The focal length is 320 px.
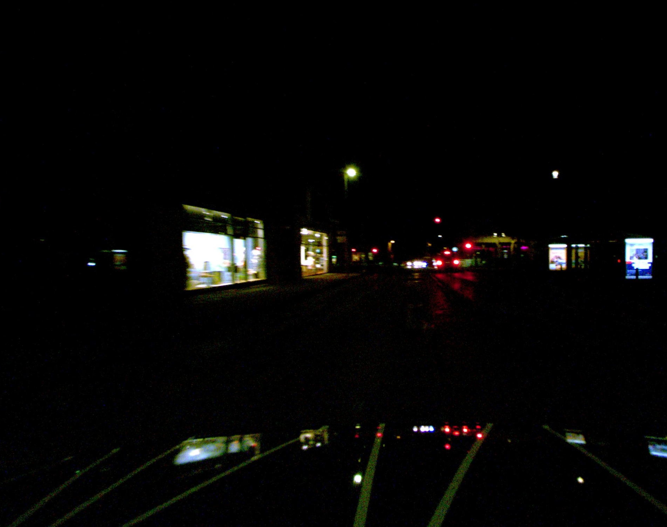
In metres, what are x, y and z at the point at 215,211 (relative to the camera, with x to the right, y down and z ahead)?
(-4.80, -2.16, 14.30)

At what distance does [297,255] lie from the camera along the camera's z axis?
22.5m

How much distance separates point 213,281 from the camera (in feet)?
48.8

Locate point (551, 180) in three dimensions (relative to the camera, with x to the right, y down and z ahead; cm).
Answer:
(3160, -1208, 4194)

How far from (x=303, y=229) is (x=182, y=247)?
38.0 ft

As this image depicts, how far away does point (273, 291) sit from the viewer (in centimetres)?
1549

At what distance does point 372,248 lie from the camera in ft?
196

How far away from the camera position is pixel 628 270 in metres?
12.9

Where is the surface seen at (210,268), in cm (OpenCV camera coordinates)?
(-538, 20, 1538)

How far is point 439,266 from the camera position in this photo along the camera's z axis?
94.1ft

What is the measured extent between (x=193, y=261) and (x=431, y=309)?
1009 centimetres

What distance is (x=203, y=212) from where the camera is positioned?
49.8ft

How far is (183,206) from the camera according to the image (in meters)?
12.6

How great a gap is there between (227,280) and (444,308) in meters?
11.0

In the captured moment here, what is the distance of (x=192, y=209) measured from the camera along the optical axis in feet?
46.4

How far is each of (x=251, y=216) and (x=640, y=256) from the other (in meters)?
18.9
